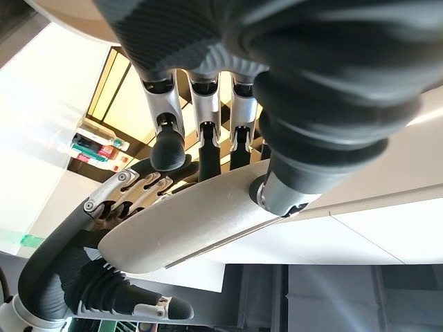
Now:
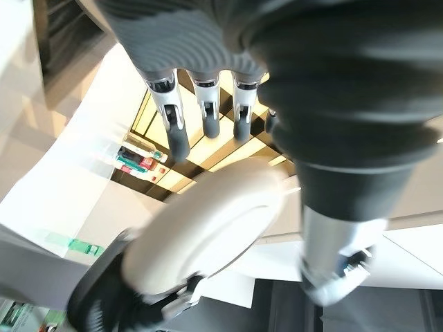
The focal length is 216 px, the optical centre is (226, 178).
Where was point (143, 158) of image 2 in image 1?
[102, 146]
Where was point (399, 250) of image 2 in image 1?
[350, 231]
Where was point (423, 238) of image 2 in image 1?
[370, 220]
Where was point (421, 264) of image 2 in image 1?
[369, 243]
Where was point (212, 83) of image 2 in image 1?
on the gripper
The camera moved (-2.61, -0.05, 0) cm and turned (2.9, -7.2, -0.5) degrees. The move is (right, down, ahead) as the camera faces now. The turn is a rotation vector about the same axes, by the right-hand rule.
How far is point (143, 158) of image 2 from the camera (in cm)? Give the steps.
Match in image 1: (102, 146)
Lens distortion: small
Corrected for the turn = (102, 146) rotated by (-2.9, 7.2, 0.5) degrees = (137, 158)
Parallax in x = 137 − 143 = -6 px, too small to triangulate
Depth by eye ≈ 94.7 cm
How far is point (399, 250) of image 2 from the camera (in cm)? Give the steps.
Match in image 1: (350, 231)
Lens distortion: small
Corrected for the turn = (350, 231) rotated by (-2.9, 7.2, 0.5) degrees = (391, 249)
Parallax in x = 391 − 399 = -8 px, too small to triangulate
Depth by eye ≈ 61.6 cm
